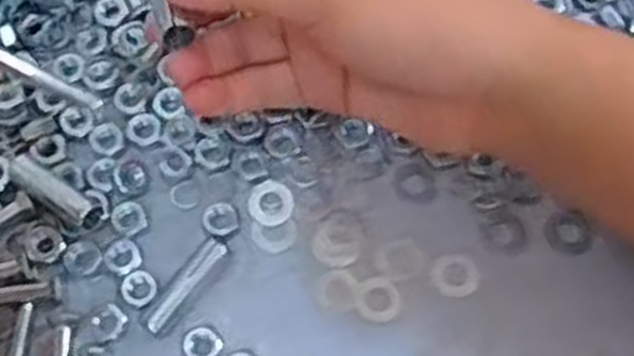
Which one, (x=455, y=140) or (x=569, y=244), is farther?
(x=569, y=244)

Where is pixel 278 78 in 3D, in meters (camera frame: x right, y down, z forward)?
(-0.013, -0.035, 0.331)

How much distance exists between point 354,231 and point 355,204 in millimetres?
11

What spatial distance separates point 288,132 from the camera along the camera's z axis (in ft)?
1.16

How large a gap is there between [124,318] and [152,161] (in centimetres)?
5.9

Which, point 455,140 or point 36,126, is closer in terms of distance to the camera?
point 455,140

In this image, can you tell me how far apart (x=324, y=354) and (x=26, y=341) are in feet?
0.34

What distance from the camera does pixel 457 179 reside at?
0.35 metres

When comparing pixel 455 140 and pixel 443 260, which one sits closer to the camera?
pixel 455 140

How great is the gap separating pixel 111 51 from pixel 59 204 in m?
0.07

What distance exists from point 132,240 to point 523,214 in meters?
0.14

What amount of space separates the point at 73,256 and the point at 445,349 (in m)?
0.14

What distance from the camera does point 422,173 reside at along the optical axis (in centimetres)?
35.3

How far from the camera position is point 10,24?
36.6 cm

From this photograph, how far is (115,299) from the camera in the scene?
0.33 m

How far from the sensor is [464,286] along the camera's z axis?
13.12 inches

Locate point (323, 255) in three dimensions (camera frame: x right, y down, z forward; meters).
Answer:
(0.002, 0.028, 0.339)

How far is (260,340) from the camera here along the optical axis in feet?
1.07

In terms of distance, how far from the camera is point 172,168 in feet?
1.14

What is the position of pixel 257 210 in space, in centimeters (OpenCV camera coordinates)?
(-2.2, 1.2, 34.4)

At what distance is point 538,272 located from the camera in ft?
1.10
